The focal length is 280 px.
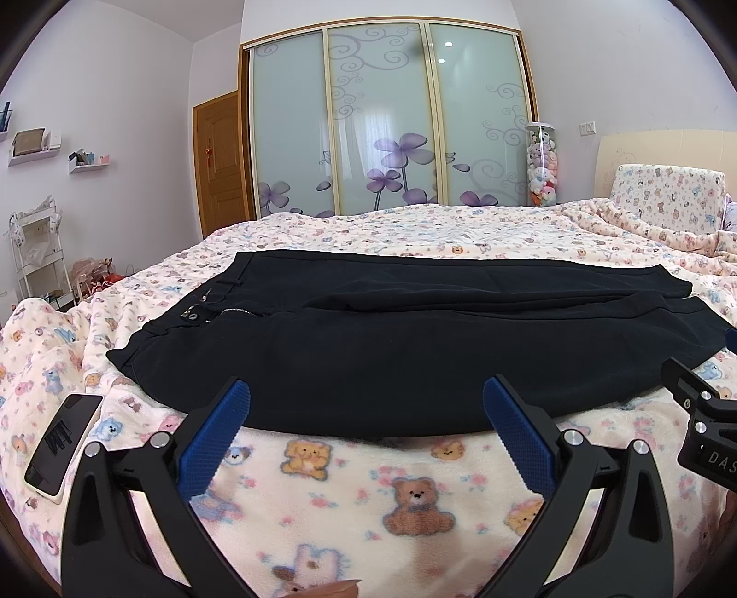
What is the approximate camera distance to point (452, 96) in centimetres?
179.2

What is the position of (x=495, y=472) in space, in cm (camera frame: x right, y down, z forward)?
(7.3, 9.8, 12.8)

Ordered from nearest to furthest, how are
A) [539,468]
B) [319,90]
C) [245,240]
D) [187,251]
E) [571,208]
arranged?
[539,468] < [187,251] < [245,240] < [571,208] < [319,90]

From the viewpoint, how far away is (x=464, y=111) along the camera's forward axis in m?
1.830

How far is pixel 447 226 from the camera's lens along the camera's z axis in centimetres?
98.6

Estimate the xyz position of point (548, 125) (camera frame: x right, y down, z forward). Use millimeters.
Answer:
(1390, -1352, 1527)

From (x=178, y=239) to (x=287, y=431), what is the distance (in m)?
3.338

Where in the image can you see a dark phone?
(62, 444)

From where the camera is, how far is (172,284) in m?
0.499

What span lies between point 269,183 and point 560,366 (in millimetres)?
2517

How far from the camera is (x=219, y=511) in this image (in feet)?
0.350

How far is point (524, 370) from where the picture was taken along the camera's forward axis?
207 millimetres

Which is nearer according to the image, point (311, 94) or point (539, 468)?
point (539, 468)

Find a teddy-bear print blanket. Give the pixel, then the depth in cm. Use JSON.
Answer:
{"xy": [369, 497], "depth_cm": 12.3}

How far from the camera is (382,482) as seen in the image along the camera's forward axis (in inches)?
5.20

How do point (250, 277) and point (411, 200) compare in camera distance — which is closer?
point (250, 277)

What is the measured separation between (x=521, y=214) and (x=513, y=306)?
944 millimetres

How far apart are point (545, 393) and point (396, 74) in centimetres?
249.7

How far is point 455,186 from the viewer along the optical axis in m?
2.089
